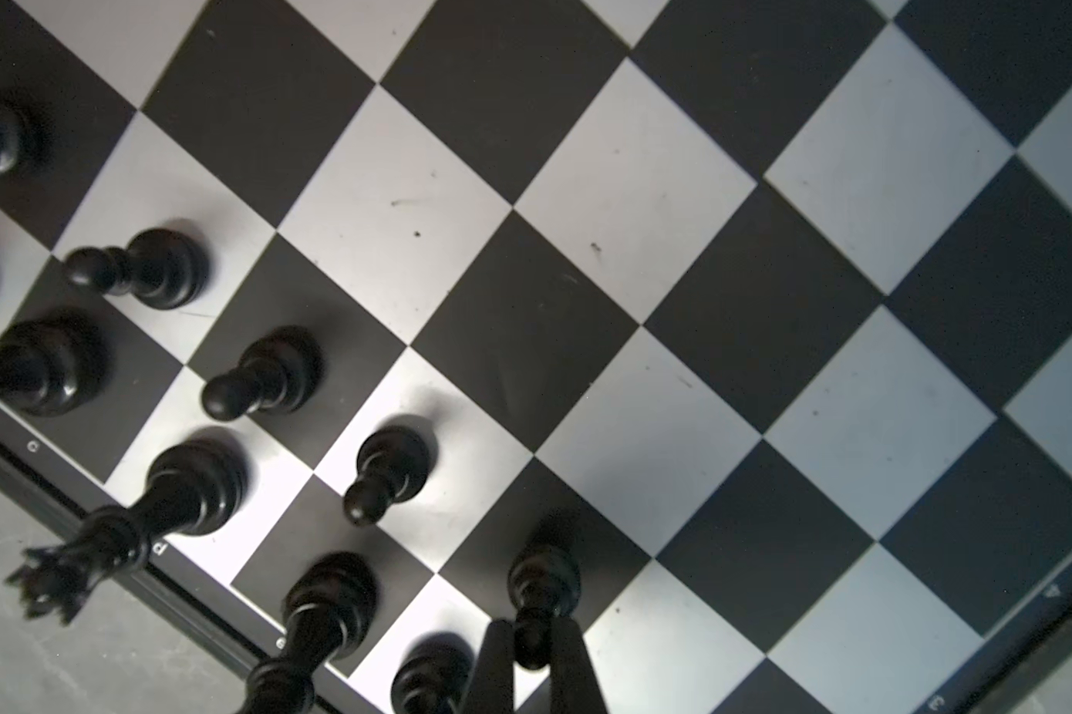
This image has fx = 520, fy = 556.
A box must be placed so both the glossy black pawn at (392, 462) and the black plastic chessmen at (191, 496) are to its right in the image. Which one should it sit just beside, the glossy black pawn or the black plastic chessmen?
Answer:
the black plastic chessmen
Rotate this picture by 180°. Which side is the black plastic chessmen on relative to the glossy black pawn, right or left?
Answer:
right
